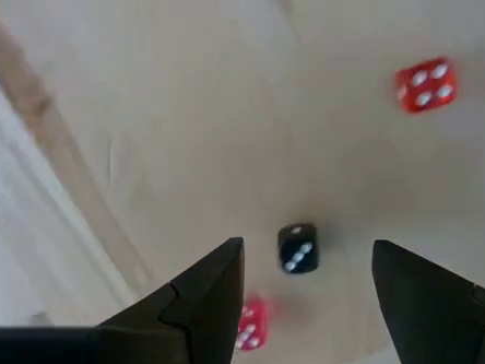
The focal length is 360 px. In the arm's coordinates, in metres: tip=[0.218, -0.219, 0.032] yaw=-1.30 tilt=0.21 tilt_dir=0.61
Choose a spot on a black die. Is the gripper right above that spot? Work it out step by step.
Black die: at (296, 248)
Going straight down, the gripper lands at: (307, 251)
Offset right in the image ≈ -0.004 m
Offset up in the image ≈ 0.001 m
Image right, in the arm's axes = (cos(yaw), sin(yaw)) = (cos(-1.30), sin(-1.30)) = (0.267, -0.964)
Image up, in the arm's axes = (-sin(yaw), cos(yaw)) = (0.964, 0.267)
Move = offset right × image right + offset up × image up = -0.004 × (0.267, -0.964) + 0.001 × (0.964, 0.267) = (0.000, 0.004) m
Goal = tip + move = (0.218, -0.219) + (0.000, 0.004) = (0.218, -0.215) m
Distance to move = √(0.000² + 0.004²) = 0.004 m
Lined up (within 0.02 m)? 0.004 < 0.02, so yes
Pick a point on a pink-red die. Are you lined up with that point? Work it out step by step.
Pink-red die: at (250, 321)
Going straight down, the gripper lands at: (307, 251)
Offset right in the image ≈ -0.021 m
Offset up in the image ≈ -0.031 m
Image right, in the arm's axes = (cos(yaw), sin(yaw)) = (cos(-1.30), sin(-1.30)) = (0.267, -0.964)
Image up, in the arm's axes = (-sin(yaw), cos(yaw)) = (0.964, 0.267)
Move = offset right × image right + offset up × image up = -0.021 × (0.267, -0.964) + (-0.031) × (0.964, 0.267) = (-0.035, 0.012) m
Goal = tip + move = (0.218, -0.219) + (-0.035, 0.012) = (0.183, -0.207) m
Distance to move = √((-0.035)² + 0.012²) = 0.037 m
Lined up (within 0.02 m)? 0.037 ≥ 0.02, so no
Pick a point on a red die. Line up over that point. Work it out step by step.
Red die: at (425, 84)
Going straight down, the gripper lands at: (307, 251)
Offset right in the image ≈ 0.035 m
Offset up in the image ≈ 0.055 m
Image right, in the arm's axes = (cos(yaw), sin(yaw)) = (cos(-1.30), sin(-1.30)) = (0.267, -0.964)
Image up, in the arm's axes = (-sin(yaw), cos(yaw)) = (0.964, 0.267)
Move = offset right × image right + offset up × image up = 0.035 × (0.267, -0.964) + 0.055 × (0.964, 0.267) = (0.062, -0.019) m
Goal = tip + move = (0.218, -0.219) + (0.062, -0.019) = (0.280, -0.238) m
Distance to move = √(0.062² + (-0.019)²) = 0.065 m
Lined up to begin with (within 0.02 m)? 0.065 ≥ 0.02, so no
